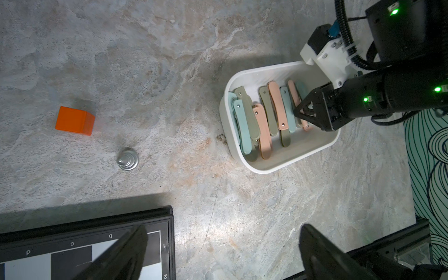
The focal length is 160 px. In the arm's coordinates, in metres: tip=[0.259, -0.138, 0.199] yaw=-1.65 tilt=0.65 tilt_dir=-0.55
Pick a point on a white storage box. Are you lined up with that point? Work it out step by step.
White storage box: at (308, 142)
Spot straight below the gripper: (185, 185)
Error right in the image ≈ 0.253 m
Error up in the image ≈ 0.074 m
Image right, in the arm's axes = (cos(yaw), sin(yaw)) = (cos(-1.65), sin(-1.65)) = (-0.079, -0.997)
Image up, in the arm's axes = (-sin(yaw), cos(yaw)) = (0.997, -0.079)
Move = error right × image right + error up × image up = 0.253 × (-0.079, -0.997) + 0.074 × (0.997, -0.079) = (0.054, -0.258) m
Goal = tip + move = (0.259, -0.138) + (0.054, -0.258) = (0.313, -0.396) m
Distance to move = √(0.054² + (-0.258)²) = 0.264 m
Lined up (within 0.02 m)? 0.264 ≥ 0.02, so no
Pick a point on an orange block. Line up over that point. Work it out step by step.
Orange block: at (75, 120)
Spot straight below the gripper: (185, 185)
Error right in the image ≈ -0.147 m
Error up in the image ≈ 0.090 m
Image right, in the arm's axes = (cos(yaw), sin(yaw)) = (cos(-1.65), sin(-1.65)) = (-0.079, -0.997)
Image up, in the arm's axes = (-sin(yaw), cos(yaw)) = (0.997, -0.079)
Move = error right × image right + error up × image up = -0.147 × (-0.079, -0.997) + 0.090 × (0.997, -0.079) = (0.101, 0.139) m
Goal = tip + move = (0.259, -0.138) + (0.101, 0.139) = (0.360, 0.001) m
Distance to move = √(0.101² + 0.139²) = 0.172 m
Lined up before the move (within 0.02 m)? 0.172 ≥ 0.02, so no
